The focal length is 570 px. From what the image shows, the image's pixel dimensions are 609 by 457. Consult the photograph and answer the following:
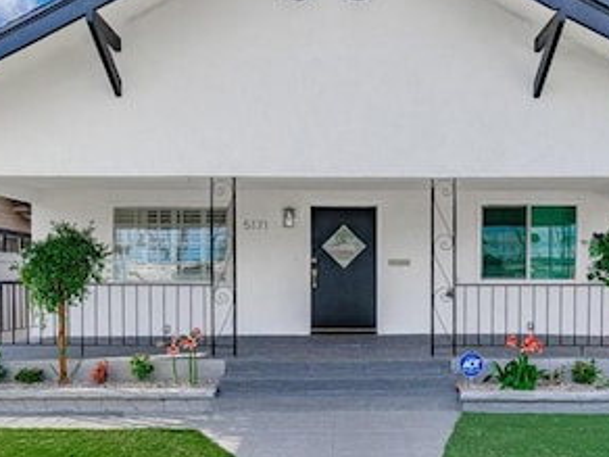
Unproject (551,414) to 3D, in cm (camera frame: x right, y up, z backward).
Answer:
(273, -206, -626)

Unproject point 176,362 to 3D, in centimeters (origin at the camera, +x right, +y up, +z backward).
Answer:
(-159, -166, -705)

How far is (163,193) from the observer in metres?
9.02

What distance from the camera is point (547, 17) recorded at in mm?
6543

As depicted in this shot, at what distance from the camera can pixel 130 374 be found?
709 centimetres

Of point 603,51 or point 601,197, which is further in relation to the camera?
point 601,197

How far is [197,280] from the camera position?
9166 millimetres

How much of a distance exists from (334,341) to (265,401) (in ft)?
7.00

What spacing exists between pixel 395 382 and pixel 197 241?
406 cm

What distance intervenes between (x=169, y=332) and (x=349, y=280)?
2.99 meters

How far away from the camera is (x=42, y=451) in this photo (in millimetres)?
5102

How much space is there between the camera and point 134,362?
6.91 metres

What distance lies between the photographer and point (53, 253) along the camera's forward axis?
6484 millimetres

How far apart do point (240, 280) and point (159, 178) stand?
99.0 inches

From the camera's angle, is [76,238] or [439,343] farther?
[439,343]

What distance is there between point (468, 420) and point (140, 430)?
134 inches

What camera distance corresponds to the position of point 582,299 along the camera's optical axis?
9.18 m

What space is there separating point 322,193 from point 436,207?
6.07 ft

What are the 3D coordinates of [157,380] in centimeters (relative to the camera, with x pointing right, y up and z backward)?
(-181, -188, -699)

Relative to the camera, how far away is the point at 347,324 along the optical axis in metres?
9.22
